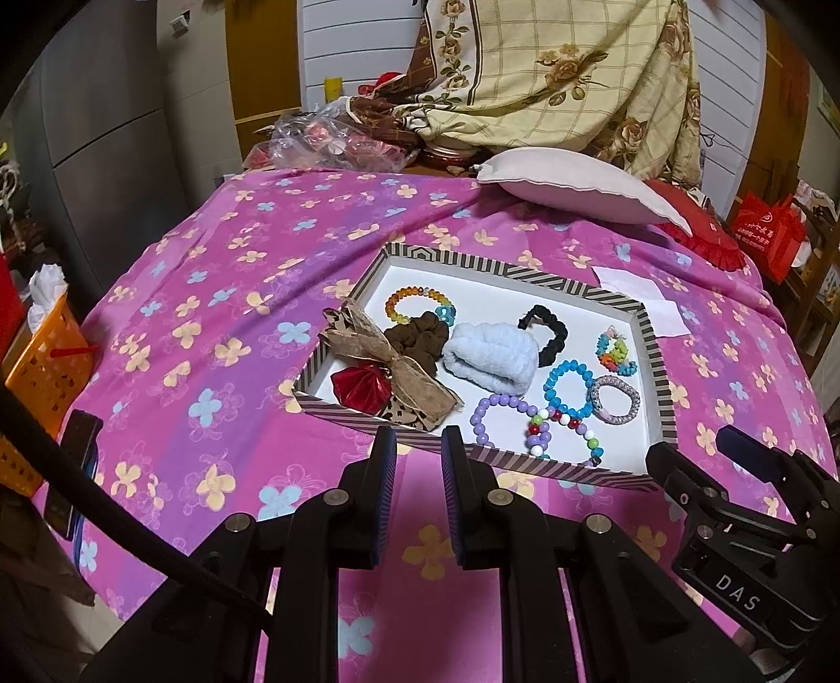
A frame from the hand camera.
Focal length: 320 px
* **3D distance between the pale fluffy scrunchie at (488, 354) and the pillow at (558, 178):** 14.3 inches
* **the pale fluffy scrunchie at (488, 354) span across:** 3.2 inches
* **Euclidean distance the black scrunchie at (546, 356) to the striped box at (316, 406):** 8.6 inches
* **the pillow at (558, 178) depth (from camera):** 17.0 inches
